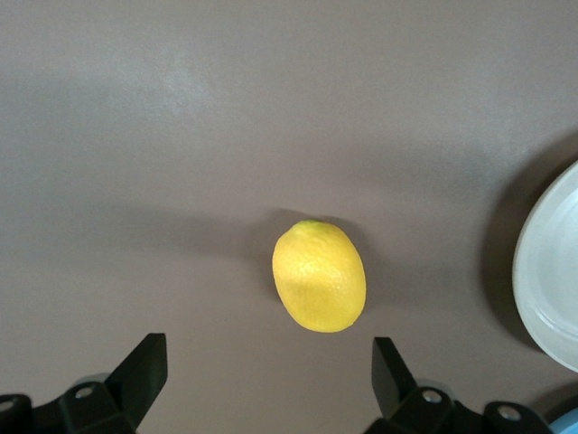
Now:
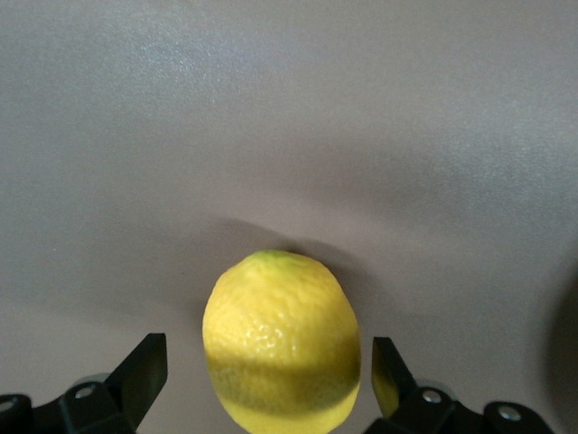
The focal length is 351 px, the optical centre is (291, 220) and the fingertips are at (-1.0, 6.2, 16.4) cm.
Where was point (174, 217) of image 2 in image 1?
[238, 212]
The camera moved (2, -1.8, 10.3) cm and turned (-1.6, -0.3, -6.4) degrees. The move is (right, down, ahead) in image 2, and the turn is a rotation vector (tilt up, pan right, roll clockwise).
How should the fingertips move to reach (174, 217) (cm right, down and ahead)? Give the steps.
Same point in image 1: (238, 212)
Lens distortion: small
Corrected for the turn = (238, 212) rotated by (1.6, 0.3, 6.4) degrees = (242, 196)
Shift in x = 242 - 174 = 68 px
Pixels from centre = 242 - 291 = -49 px
Depth = (focal length · move right - pixels from centre · move ahead) / shift = (351 · 2 - (-49) · 10.3) / 68 = (702 - (-504.7)) / 68 = 1206.7 / 68 = 17.7 cm
Right of the camera = (x - centre x) · depth / focal length = (174 - 291) · 17.7 / 351 = -5.9 cm
Down from the camera = (y - centre y) · depth / focal length = (217 - 220) · 17.7 / 351 = -0.2 cm
From the fingertips = (right, down, depth) - fingertips = (-5.9, -0.2, 17.7) - (-1.0, 6.2, 16.4) = (-4.9, -6.4, 1.3) cm
Is that point where the fingertips would close? no
